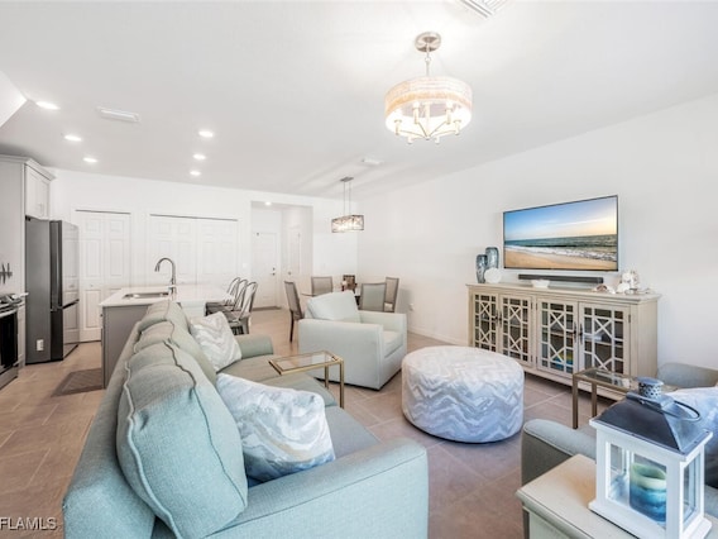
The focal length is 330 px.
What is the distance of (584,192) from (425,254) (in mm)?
2514

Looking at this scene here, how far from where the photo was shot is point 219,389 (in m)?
1.21

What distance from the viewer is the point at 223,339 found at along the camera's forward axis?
252cm

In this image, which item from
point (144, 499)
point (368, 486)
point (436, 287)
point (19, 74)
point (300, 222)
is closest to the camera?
point (144, 499)

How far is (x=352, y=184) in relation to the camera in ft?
18.8

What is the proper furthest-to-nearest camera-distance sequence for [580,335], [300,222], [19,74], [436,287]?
[300,222], [436,287], [580,335], [19,74]

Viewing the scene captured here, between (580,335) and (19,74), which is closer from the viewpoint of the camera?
(19,74)

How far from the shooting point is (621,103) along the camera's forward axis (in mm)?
2618

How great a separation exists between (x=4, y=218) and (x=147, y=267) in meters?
1.90

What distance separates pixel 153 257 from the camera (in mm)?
5766

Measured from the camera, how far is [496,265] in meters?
4.04

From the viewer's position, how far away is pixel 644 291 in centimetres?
280

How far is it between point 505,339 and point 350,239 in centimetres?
442

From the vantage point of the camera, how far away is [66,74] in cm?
242

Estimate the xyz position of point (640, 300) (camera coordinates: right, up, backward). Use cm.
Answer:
(228, -25, -259)

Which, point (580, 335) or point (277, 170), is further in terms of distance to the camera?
point (277, 170)

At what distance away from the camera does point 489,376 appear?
7.62ft

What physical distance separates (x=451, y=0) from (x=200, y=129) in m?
2.72

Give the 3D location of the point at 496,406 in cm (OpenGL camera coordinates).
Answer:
(96, -96, -228)

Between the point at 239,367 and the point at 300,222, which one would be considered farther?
the point at 300,222

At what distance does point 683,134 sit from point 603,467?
124 inches

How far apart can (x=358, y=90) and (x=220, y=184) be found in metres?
4.19

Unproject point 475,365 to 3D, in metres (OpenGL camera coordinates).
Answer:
(0.90, -0.73, -2.50)
